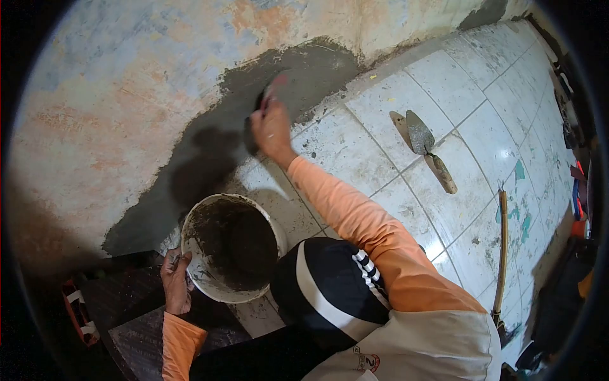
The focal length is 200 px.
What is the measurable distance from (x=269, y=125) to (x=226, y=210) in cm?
28.1

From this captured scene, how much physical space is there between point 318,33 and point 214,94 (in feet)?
0.872

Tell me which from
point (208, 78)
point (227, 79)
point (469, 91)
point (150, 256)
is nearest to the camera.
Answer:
point (208, 78)

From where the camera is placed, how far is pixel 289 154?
0.363 meters

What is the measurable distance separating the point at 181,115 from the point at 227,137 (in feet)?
0.602

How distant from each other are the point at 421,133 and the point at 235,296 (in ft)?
2.266

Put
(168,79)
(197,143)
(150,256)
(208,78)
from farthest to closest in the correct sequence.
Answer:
(150,256)
(197,143)
(208,78)
(168,79)

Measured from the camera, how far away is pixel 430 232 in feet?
1.730

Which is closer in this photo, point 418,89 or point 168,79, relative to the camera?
point 168,79

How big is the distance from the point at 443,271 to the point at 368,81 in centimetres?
71.7

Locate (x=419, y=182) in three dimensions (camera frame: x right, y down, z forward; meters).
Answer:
(0.361, -0.039, 0.545)

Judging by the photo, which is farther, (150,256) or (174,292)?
(150,256)

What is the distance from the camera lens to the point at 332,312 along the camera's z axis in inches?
8.31

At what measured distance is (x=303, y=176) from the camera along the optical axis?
0.354 meters

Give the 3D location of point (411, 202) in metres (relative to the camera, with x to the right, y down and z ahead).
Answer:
(0.327, 0.025, 0.549)

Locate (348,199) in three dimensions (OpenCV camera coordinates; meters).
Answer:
(0.074, 0.009, 0.337)

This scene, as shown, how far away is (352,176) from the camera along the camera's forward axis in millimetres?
589

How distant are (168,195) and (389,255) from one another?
66.4 cm

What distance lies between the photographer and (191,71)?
0.807ft

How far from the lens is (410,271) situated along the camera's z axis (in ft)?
0.752

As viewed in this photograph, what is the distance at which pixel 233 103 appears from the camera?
397mm

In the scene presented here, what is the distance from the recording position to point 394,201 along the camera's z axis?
0.560 metres
